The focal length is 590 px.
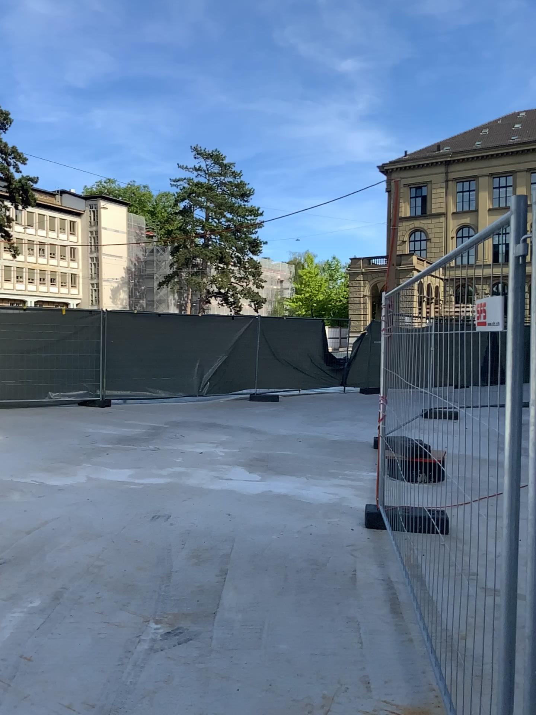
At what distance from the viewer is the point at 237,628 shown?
3.23 metres

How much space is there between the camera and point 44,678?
2.74 meters

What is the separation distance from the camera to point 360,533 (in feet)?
15.7

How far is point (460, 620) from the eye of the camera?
324 centimetres

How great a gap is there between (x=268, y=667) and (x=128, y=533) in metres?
2.05

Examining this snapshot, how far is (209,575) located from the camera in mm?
3920

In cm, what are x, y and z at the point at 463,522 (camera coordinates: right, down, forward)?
(107, 94, 321)

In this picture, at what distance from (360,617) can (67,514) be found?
273 centimetres

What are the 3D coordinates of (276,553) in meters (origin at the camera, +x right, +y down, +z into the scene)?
(0.07, 1.50, 4.36)

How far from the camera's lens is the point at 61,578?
3824 mm

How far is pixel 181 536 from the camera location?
15.1 feet

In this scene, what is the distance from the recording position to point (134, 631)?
3176mm

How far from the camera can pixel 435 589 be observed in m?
3.69

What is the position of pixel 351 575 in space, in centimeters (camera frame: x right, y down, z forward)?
(57, 150, 395)
